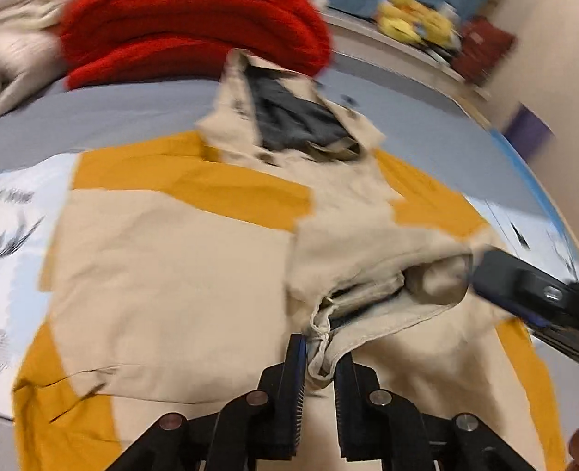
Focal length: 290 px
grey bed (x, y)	<137, 108>
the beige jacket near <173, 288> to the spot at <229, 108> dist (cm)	25
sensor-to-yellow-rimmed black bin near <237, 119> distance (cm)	not in view
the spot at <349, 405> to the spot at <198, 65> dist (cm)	60
